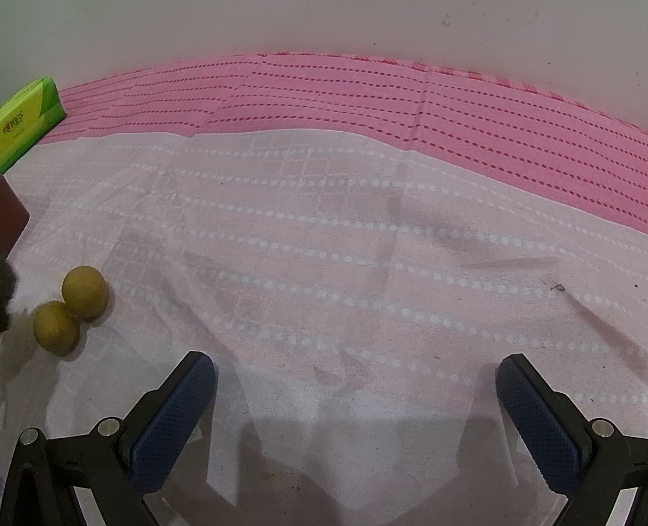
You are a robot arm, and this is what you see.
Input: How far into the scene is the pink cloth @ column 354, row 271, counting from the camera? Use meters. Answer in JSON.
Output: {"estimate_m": 0.133}
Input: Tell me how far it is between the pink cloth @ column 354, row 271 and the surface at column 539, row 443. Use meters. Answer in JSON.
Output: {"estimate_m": 0.092}
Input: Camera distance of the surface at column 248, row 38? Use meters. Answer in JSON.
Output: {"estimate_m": 0.278}
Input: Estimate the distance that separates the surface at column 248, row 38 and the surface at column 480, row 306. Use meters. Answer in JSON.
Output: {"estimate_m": 0.324}
